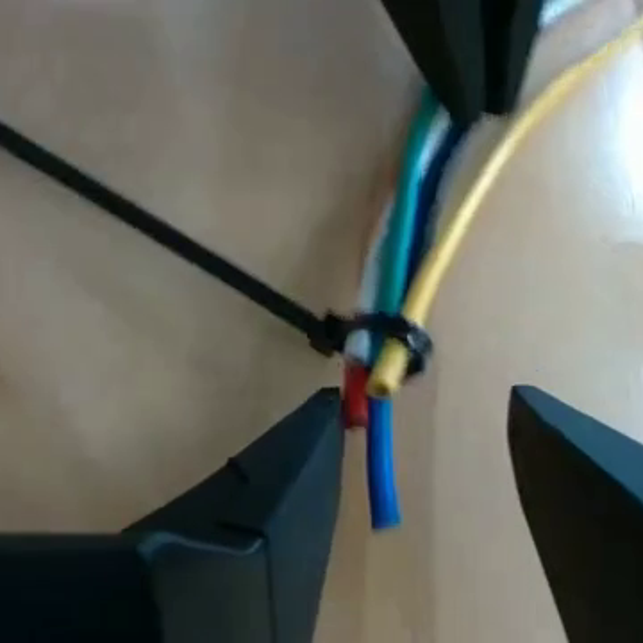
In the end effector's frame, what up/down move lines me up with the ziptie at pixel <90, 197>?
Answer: Up by 3.9 centimeters.
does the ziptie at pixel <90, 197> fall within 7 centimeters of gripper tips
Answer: No.
